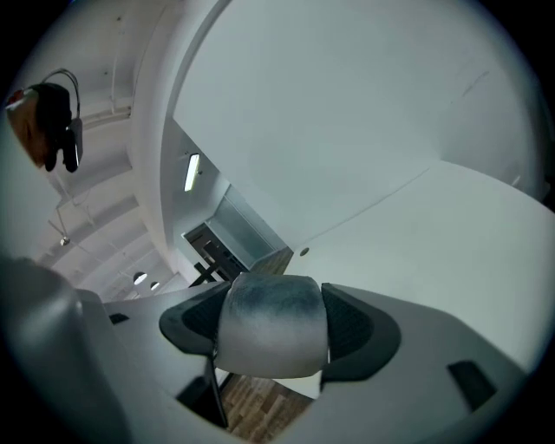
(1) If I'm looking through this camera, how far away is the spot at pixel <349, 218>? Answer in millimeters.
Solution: It's 559 millimeters away.
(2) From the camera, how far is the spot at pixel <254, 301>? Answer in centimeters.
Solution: Roughly 7.7 centimeters from the viewpoint.
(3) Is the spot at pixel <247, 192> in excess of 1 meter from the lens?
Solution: no
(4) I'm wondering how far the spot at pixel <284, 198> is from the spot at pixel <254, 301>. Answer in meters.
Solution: 0.629 meters or so.
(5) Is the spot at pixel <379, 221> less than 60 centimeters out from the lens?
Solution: yes
